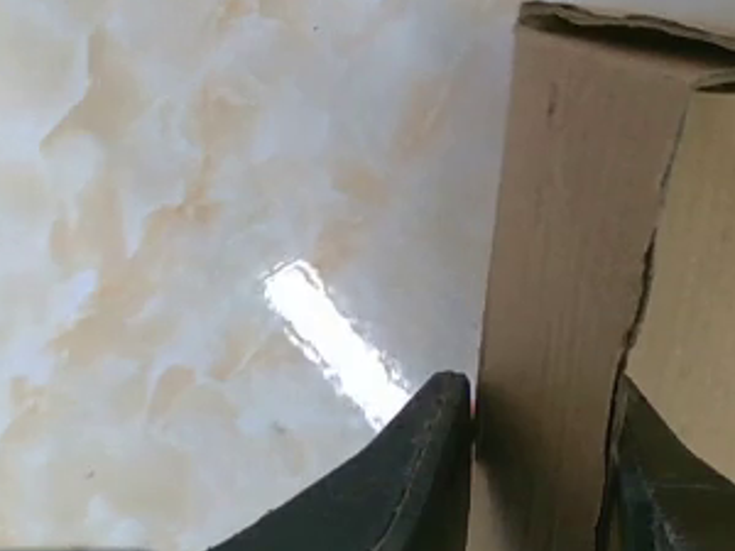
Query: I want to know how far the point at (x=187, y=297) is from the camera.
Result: The point at (x=187, y=297) sits about 21.2 cm away.
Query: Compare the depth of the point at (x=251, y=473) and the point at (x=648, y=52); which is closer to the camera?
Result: Pretty sure it's the point at (x=648, y=52).
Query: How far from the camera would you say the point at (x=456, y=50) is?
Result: Around 18.1 cm.
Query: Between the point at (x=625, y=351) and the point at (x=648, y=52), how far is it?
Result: The distance is about 3.3 cm.
